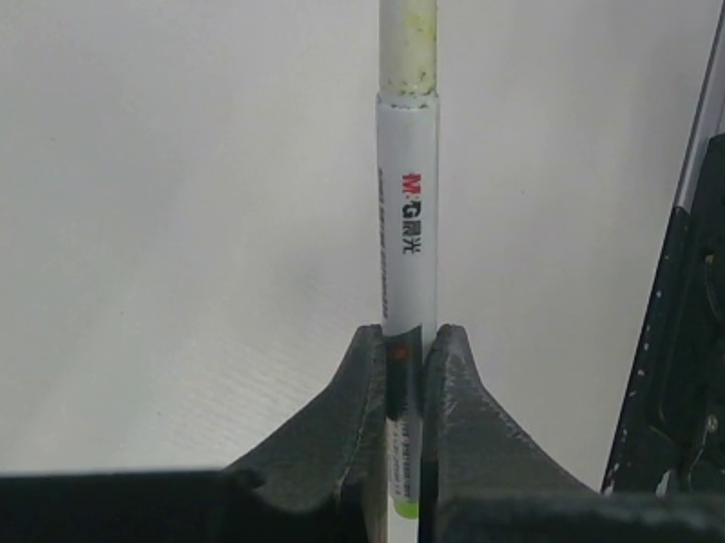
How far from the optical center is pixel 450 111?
12.62 inches

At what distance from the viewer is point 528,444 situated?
90mm

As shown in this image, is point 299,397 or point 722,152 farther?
point 722,152

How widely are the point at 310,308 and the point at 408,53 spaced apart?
17.8cm

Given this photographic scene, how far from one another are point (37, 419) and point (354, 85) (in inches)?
6.64

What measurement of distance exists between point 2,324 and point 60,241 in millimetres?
29

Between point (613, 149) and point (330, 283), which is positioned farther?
point (613, 149)

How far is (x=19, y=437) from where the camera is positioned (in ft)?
0.717

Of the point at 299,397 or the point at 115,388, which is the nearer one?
the point at 115,388

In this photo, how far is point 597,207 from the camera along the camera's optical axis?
0.362 m

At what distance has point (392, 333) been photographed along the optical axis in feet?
0.423

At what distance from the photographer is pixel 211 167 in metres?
0.260

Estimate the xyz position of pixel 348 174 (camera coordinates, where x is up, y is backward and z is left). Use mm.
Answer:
(40, -288, 5)

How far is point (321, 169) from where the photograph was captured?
0.926ft

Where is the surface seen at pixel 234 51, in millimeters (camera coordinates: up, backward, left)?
(84, -271, 48)

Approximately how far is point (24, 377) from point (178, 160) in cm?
8.4

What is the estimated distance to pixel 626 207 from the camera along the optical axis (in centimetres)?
37.5

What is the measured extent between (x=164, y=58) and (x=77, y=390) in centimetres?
11.6

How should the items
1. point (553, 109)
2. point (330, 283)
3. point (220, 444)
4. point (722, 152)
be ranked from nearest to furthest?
point (220, 444) < point (330, 283) < point (553, 109) < point (722, 152)

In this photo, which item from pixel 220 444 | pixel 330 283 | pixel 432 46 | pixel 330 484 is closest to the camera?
pixel 330 484

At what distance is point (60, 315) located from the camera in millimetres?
229

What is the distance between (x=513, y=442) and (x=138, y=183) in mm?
189

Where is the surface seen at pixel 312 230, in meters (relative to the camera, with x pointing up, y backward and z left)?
(0.016, -0.276, 0.018)
